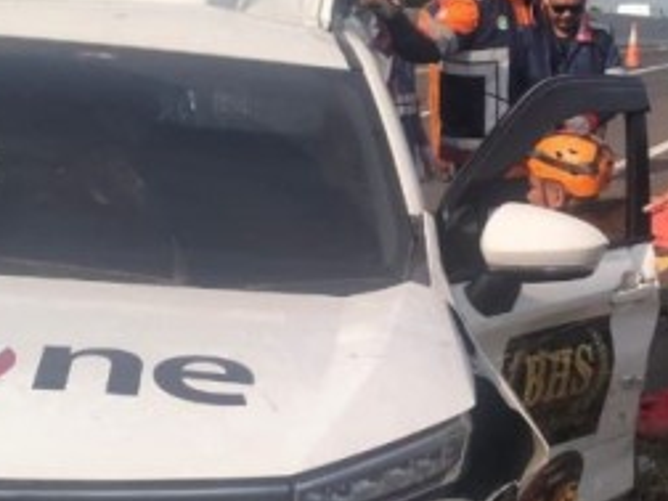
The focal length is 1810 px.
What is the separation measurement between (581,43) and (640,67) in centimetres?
2302

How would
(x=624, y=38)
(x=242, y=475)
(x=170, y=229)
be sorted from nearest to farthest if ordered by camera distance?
(x=242, y=475), (x=170, y=229), (x=624, y=38)

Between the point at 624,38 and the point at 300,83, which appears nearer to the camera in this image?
the point at 300,83

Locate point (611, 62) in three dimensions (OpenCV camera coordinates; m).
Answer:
(1.36, -0.92, 8.89)

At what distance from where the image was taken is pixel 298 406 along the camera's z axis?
10.3 feet

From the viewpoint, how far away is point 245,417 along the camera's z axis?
306 cm

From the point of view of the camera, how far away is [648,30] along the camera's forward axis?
136ft

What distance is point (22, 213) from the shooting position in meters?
3.92

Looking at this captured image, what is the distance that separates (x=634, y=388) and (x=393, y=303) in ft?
5.22

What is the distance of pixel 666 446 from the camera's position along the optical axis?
6500 millimetres

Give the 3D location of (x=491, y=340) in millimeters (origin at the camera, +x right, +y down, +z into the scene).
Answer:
(373, 213, 4262)

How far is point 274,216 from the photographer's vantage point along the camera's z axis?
13.2 ft

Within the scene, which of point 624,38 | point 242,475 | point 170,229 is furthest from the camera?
point 624,38

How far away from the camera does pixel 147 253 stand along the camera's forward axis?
387cm

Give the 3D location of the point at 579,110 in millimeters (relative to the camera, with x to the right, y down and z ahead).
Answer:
(592, -339, 4366)

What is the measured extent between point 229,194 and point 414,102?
5.14 m

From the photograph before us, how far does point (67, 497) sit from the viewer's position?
9.22 ft

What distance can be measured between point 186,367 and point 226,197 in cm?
89

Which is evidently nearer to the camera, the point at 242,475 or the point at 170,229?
the point at 242,475

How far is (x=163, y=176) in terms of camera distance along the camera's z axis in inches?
161

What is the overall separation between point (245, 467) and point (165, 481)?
14cm

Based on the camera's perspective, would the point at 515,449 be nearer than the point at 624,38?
Yes

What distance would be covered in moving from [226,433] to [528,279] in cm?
124
